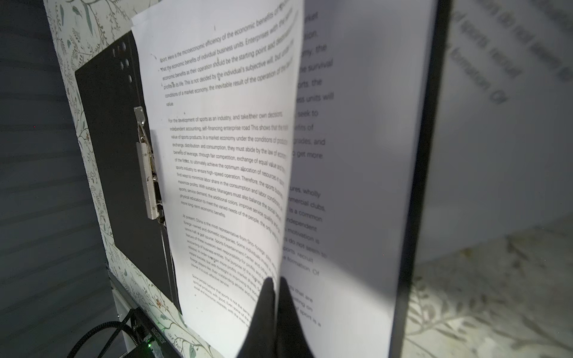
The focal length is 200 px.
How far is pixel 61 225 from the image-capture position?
1.515ft

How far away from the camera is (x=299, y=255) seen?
12.1cm

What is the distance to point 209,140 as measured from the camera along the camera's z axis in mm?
150

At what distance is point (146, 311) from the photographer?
0.374m

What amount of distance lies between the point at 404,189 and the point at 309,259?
0.063m

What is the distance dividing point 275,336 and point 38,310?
2.281 feet

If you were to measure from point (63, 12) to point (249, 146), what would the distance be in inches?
17.32

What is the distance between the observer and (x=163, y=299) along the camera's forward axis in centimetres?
30.1

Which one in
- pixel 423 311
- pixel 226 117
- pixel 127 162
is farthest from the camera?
pixel 127 162

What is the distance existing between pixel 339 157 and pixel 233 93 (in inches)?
3.00

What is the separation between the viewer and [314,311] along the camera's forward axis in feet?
0.403

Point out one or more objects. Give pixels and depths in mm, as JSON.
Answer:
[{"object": "files", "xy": [350, 173], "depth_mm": 93}, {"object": "top sheet", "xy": [223, 148], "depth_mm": 143}]

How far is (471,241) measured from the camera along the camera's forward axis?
0.248 feet

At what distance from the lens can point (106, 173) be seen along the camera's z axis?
338 mm

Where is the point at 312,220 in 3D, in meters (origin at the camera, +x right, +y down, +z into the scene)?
(0.020, 0.024, 0.111)

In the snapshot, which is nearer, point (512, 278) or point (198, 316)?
point (512, 278)

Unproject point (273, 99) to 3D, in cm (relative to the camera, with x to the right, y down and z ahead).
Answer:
(-0.2, -3.9, 11.0)

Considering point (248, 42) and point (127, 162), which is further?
point (127, 162)
